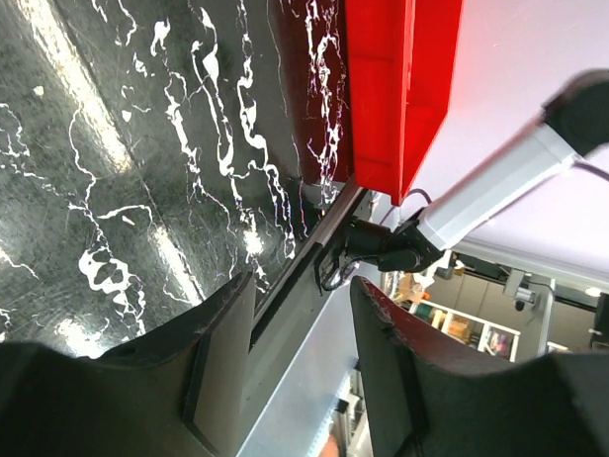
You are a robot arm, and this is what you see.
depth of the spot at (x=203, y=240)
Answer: 31.7 cm
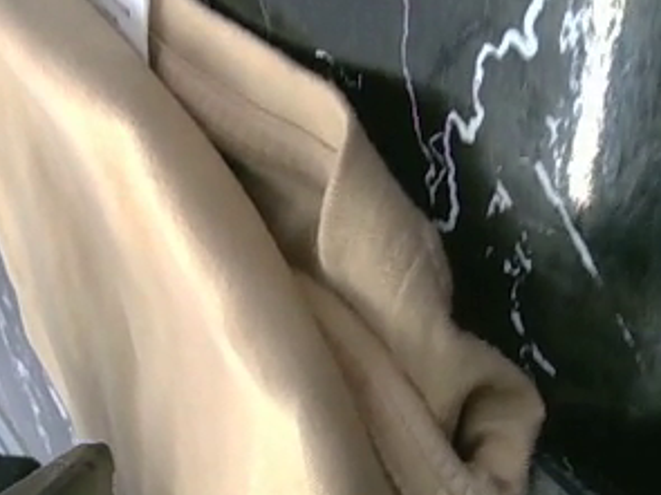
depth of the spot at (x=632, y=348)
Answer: 12.0 cm
